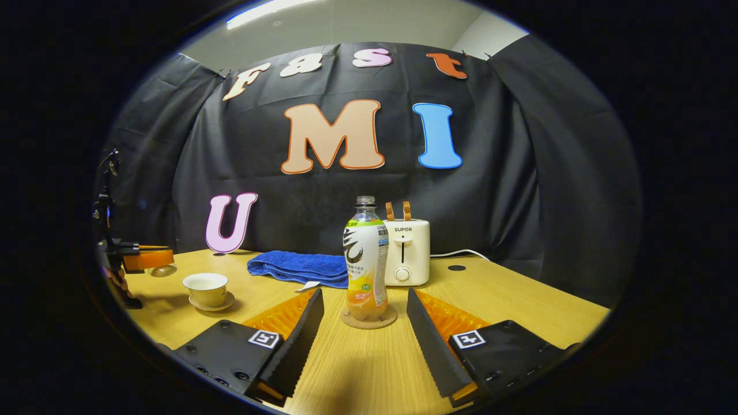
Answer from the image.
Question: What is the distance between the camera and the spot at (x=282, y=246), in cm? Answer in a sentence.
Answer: The spot at (x=282, y=246) is at a depth of 67.9 centimetres.

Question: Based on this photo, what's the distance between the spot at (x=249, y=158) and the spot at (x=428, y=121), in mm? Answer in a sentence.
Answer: As the crow flies, the spot at (x=249, y=158) to the spot at (x=428, y=121) is 756 millimetres.

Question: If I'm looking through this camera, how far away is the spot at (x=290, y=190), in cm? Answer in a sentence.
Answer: The spot at (x=290, y=190) is at a depth of 66.9 centimetres.

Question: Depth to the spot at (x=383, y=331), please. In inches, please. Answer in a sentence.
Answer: Seen from the camera, the spot at (x=383, y=331) lies at a depth of 8.9 inches.

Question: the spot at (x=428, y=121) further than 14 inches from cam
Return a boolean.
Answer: True

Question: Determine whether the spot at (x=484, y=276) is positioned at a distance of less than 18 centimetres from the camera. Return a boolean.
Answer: False

